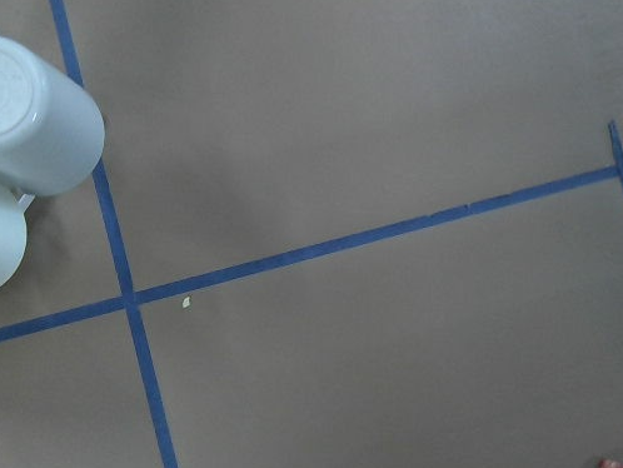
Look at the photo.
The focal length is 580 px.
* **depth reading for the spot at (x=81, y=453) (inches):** 16.3
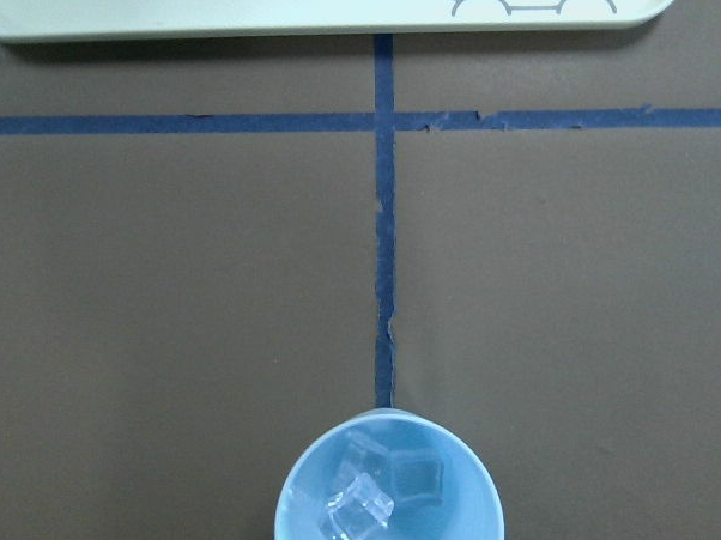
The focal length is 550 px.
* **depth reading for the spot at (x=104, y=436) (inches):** 10.9
